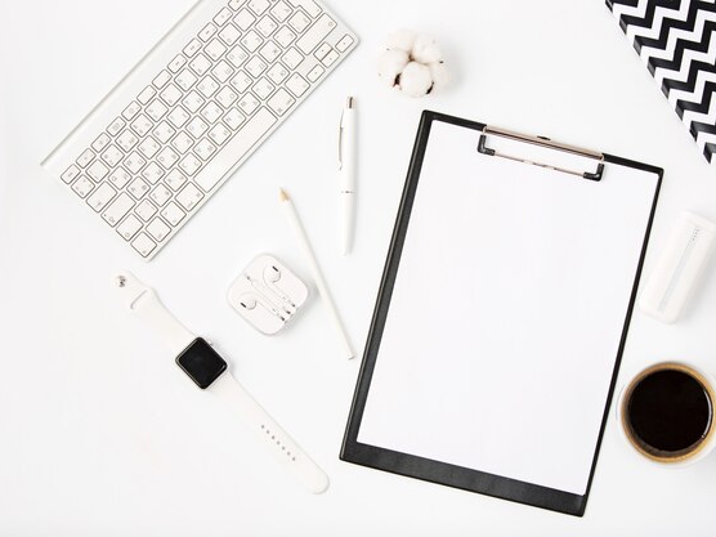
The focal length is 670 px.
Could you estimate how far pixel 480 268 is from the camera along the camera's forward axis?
0.71m

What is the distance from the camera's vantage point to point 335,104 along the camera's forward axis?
714 millimetres

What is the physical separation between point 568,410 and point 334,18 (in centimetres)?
48

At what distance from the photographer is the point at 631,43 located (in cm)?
71

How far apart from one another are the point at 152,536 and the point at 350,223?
400mm

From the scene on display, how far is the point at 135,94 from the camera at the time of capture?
0.71m

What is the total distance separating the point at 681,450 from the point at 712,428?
4 centimetres

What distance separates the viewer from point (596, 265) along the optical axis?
705 millimetres

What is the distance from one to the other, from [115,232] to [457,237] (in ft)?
1.18

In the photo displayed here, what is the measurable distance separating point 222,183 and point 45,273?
21cm

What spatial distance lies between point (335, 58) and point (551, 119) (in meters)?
0.24

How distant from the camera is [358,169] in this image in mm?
715

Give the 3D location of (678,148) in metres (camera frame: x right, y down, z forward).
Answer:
(0.34, -0.13, 0.71)

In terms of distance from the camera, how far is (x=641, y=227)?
0.71m

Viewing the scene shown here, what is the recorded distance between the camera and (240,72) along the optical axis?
710mm

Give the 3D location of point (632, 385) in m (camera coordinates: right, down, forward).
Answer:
(0.27, 0.12, 0.66)

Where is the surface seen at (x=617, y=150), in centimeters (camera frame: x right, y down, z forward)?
(28, -13, 71)

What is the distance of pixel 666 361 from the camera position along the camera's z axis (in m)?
0.66
